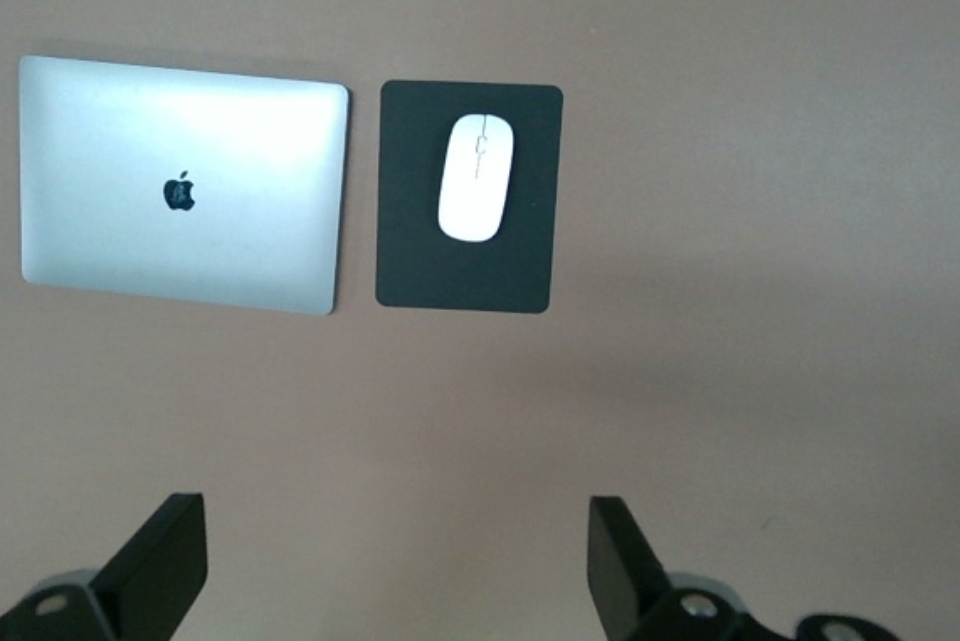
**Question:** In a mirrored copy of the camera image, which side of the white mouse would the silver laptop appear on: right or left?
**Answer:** Right

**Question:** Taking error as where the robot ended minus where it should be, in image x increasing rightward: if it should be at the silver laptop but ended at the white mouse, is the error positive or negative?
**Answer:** Positive

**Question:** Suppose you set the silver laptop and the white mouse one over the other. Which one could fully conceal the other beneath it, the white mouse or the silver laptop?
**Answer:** The silver laptop

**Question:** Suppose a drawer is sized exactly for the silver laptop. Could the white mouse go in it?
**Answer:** Yes

